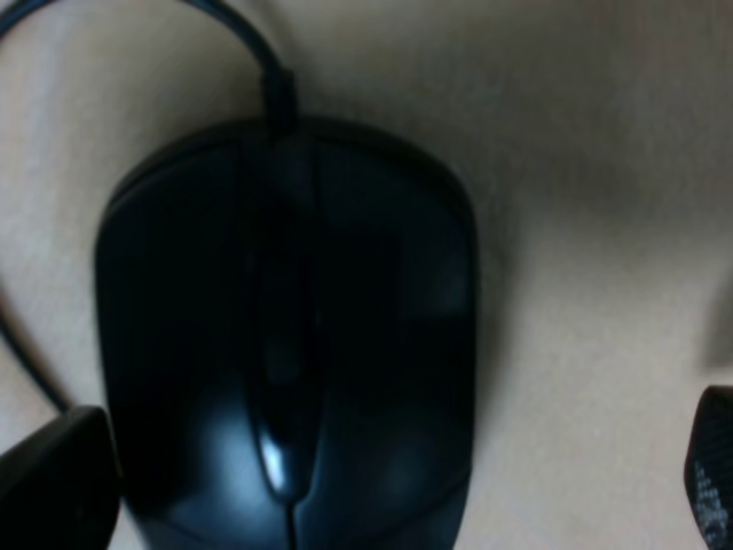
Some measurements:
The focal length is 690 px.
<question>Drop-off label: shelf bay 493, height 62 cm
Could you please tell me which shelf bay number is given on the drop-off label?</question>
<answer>493</answer>
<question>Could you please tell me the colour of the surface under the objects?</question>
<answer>Beige</answer>
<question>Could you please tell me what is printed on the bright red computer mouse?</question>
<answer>The mouse is black, not red, and no print is visible.</answer>
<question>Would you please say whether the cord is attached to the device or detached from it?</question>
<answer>Attached</answer>
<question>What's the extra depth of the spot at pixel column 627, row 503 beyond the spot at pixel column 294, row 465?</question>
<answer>51 millimeters.</answer>
